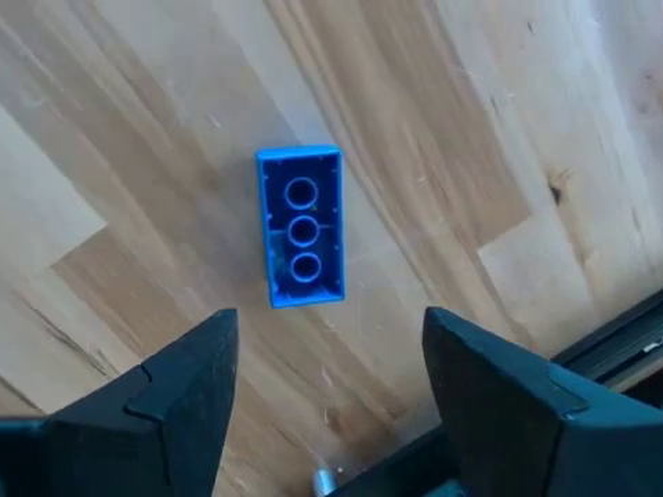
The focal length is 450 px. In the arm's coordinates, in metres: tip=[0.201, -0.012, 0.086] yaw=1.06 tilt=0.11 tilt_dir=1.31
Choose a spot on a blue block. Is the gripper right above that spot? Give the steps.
Blue block: pixel (299, 170)
Spot straight below the gripper: (299, 230)
Error right in the image ≈ 0.000 m
Error up in the image ≈ 0.025 m
Image right, in the arm's axes = (cos(yaw), sin(yaw)) = (cos(1.06), sin(1.06)) = (0.489, 0.872)
Image up, in the arm's axes = (-sin(yaw), cos(yaw)) = (-0.872, 0.489)
Move = error right * image right + error up * image up = 0.000 * (0.489, 0.872) + 0.025 * (-0.872, 0.489) = (-0.022, 0.012) m
Target = tip + move = (0.201, -0.012) + (-0.022, 0.012) = (0.179, 0.000) m
Length of the move = sqrt((-0.022)^2 + 0.012^2) = 0.025 m
Lined up (within 0.02 m)? 0.025 >= 0.02, so no
